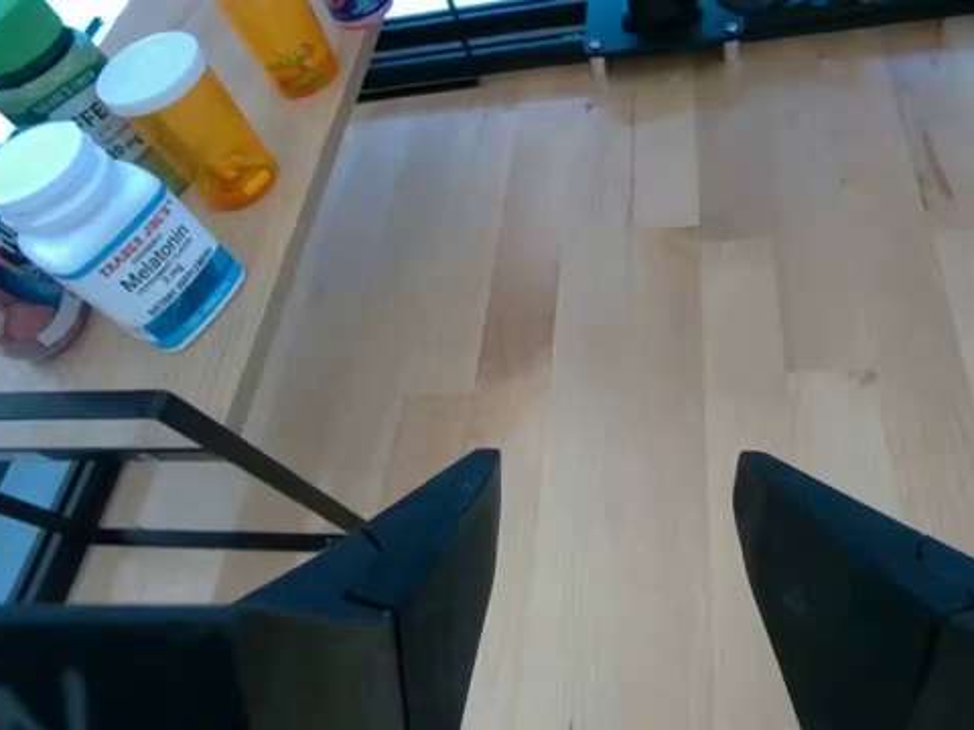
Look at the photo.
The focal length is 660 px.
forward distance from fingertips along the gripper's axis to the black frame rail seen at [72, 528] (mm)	238
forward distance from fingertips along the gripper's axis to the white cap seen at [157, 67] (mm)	192
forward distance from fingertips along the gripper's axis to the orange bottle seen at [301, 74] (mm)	271
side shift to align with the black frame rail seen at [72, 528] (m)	left by 0.31
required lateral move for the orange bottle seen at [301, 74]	left
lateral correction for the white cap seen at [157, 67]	left
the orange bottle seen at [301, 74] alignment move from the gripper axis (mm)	left by 145 / up by 84
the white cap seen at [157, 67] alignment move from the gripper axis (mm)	left by 175 / up by 81
